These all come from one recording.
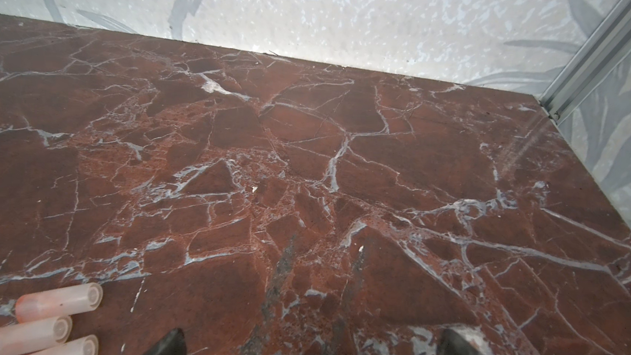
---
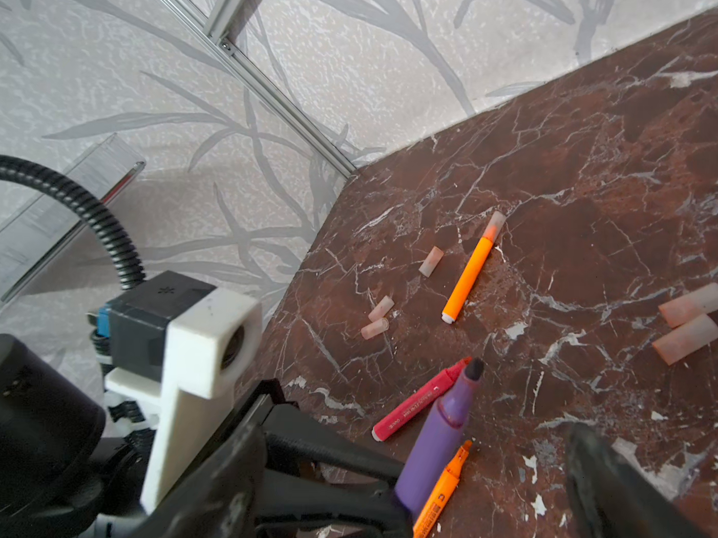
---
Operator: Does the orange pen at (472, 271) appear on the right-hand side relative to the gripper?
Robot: Yes.
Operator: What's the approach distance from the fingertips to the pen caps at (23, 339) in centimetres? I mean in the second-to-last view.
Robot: 2.9 cm.
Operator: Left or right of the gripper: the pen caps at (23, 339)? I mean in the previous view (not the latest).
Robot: Left.
